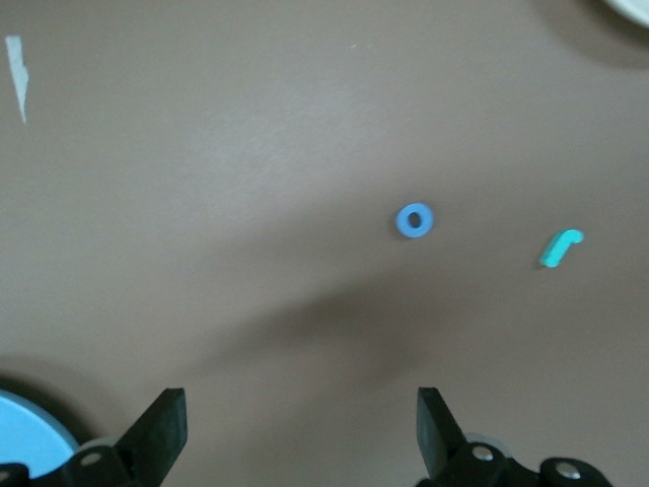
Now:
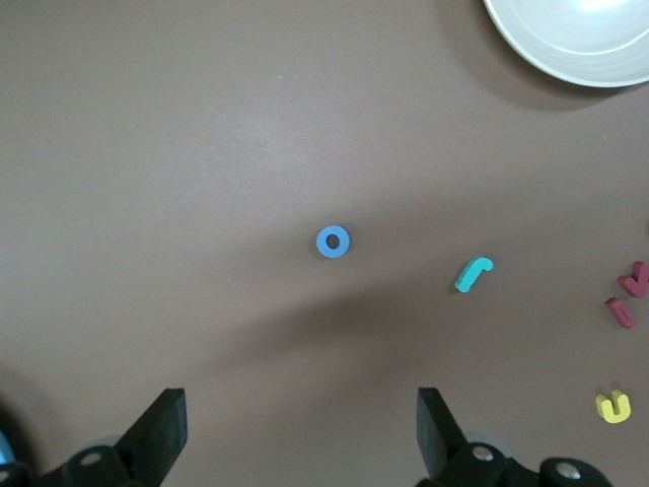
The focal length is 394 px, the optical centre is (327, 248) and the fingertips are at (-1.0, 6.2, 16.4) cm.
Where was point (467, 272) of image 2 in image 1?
[555, 246]
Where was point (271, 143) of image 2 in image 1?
[345, 118]
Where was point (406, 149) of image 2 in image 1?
[487, 119]
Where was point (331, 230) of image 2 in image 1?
[412, 208]
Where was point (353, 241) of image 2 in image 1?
[437, 219]
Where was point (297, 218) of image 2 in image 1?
[374, 198]
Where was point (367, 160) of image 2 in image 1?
[447, 132]
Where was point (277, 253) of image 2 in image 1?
[352, 236]
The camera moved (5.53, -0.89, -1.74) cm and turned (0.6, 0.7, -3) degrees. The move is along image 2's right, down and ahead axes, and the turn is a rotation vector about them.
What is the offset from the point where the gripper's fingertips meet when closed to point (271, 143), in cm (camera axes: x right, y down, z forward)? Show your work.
In image 1: (345, 118)
Lens distortion: small
With the camera's turn undone = (345, 118) rotated by (-0.6, -0.7, 3) degrees = (347, 124)
Disparity in x = 347 - 271 = 76 px
Pixels from centre = 347 - 327 = 20 px
Depth = (focal length * move right - pixels from centre * move ahead) / disparity = (394 * 5.53 - 20 * (-1.74)) / 76 = (2178.82 - (-34.8)) / 76 = 2213.62 / 76 = 29.1 cm
Right of the camera = (x - centre x) * depth / focal length = (271 - 327) * 29.1 / 394 = -4.1 cm
Down from the camera = (y - centre y) * depth / focal length = (143 - 248) * 29.1 / 394 = -7.8 cm
Offset = (right, down, depth) - fingertips = (-4.1, -7.8, 29.1) - (-1.0, 6.2, 16.4) = (-3.1, -14.0, 12.7) cm
Would closing now pinch that exact spot? no
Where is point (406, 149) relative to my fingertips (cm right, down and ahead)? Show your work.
In image 1: (487, 119)
Lens distortion: small
With the camera's turn undone = (487, 119) rotated by (-0.6, -0.7, 3) degrees = (487, 133)
Disparity in x = 487 - 406 = 81 px
Pixels from centre = 487 - 327 = 160 px
Depth = (focal length * move right - pixels from centre * move ahead) / disparity = (394 * 5.53 - 160 * (-1.74)) / 81 = (2178.82 - (-278.4)) / 81 = 2457.22 / 81 = 30.3 cm
Right of the camera = (x - centre x) * depth / focal length = (406 - 327) * 30.3 / 394 = 6.1 cm
Down from the camera = (y - centre y) * depth / focal length = (149 - 248) * 30.3 / 394 = -7.6 cm
Offset = (right, down, depth) - fingertips = (6.1, -7.6, 30.3) - (-1.0, 6.2, 16.4) = (7.1, -13.8, 13.9) cm
Would closing now pinch that exact spot? no
